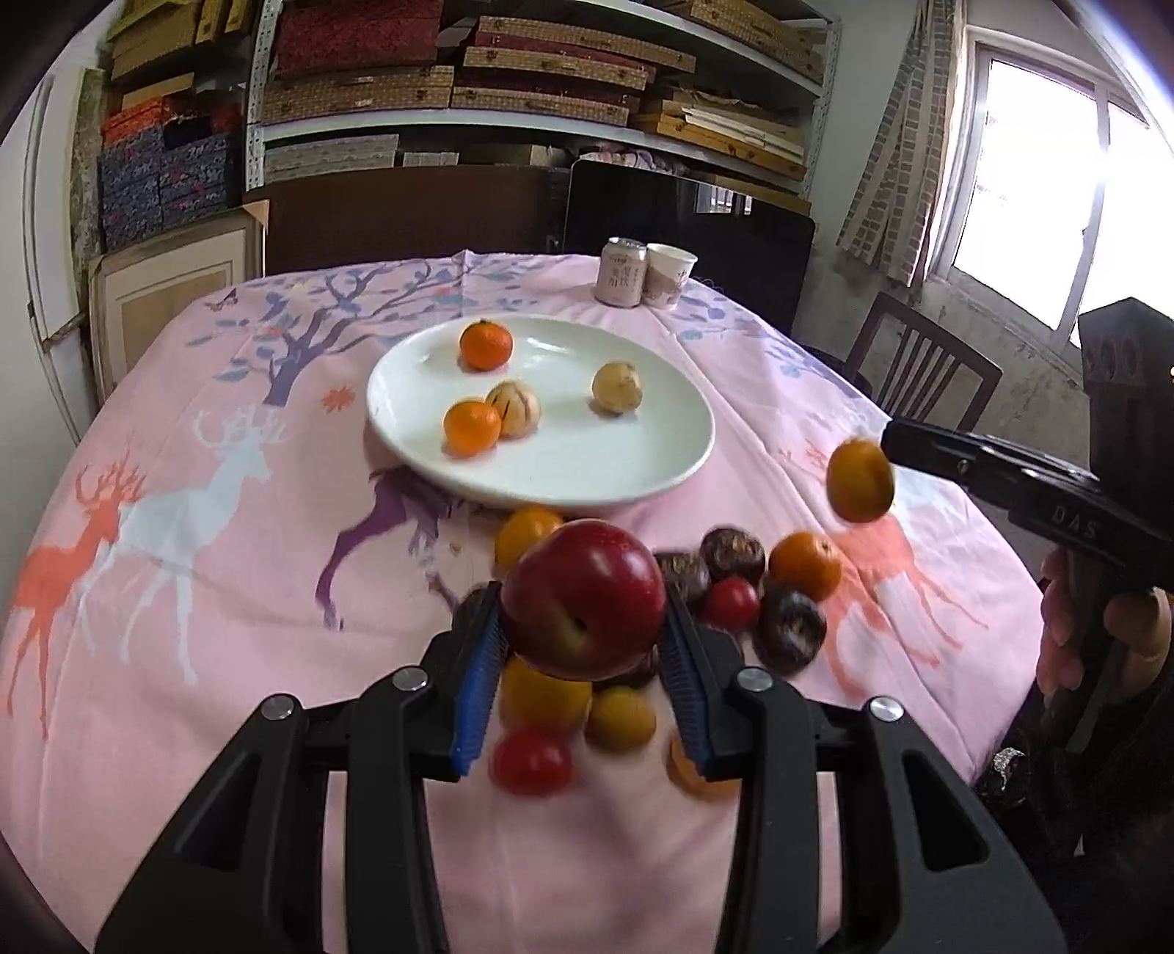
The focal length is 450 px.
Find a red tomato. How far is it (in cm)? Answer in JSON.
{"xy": [532, 763], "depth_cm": 14.1}
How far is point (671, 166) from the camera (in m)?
1.26
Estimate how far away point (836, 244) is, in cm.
131.8
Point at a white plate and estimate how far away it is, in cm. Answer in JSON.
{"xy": [585, 461], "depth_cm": 30.8}
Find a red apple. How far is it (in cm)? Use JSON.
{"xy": [585, 597], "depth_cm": 9.6}
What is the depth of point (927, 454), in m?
0.14
